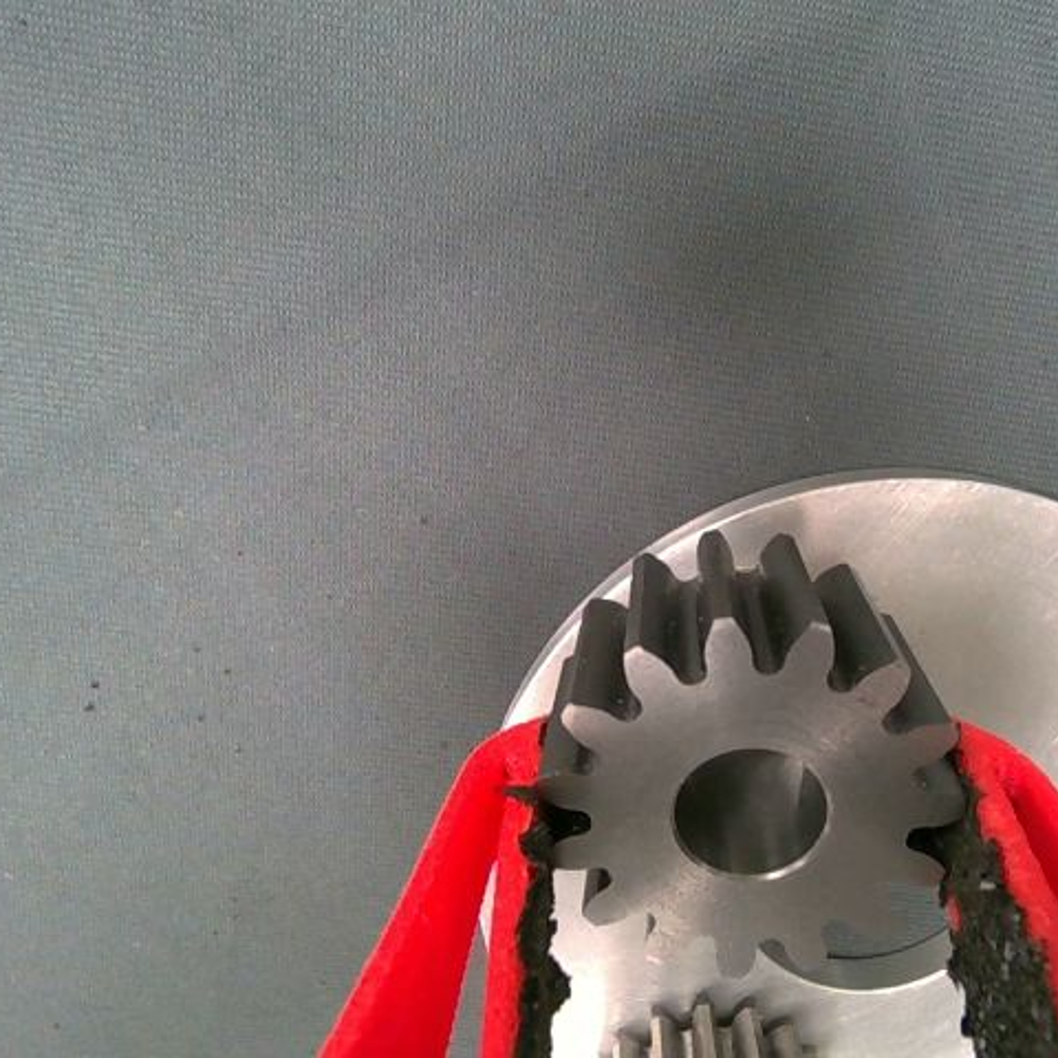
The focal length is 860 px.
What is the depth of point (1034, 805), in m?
0.079
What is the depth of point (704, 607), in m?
0.085
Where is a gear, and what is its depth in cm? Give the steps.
Location: (748, 739)
Edges: (556, 701), (960, 811)
Size in the image = sqrt((960 - 556)^2 + (811 - 701)^2) = 419 px
Physical size: about 4.1 cm
Distance = focal length * physical size / size in the image = 860 * 4.1 / 419 = 8.4 cm
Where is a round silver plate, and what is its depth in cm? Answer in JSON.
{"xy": [1052, 633], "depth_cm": 13.9}
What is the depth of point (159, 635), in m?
0.139
